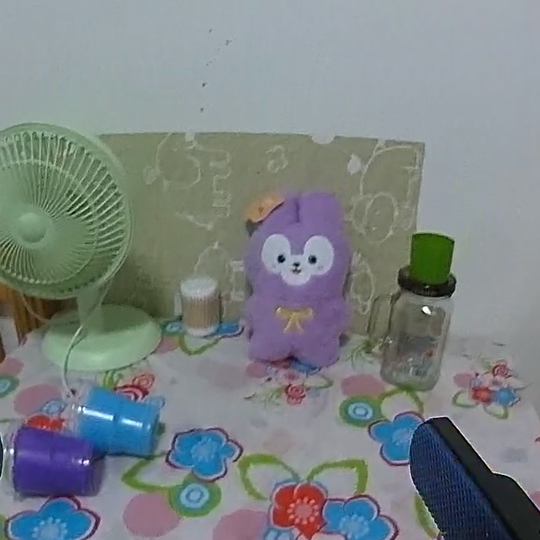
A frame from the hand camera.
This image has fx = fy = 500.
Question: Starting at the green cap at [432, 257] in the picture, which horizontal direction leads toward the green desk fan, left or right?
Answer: left

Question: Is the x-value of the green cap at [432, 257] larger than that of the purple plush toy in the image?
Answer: yes

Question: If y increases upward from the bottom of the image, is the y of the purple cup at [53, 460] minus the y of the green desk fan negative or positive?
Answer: negative

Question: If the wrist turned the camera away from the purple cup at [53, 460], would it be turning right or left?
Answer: right

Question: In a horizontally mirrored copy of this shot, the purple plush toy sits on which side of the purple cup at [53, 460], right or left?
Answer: left

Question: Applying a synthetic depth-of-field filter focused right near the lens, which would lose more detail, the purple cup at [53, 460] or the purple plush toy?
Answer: the purple plush toy

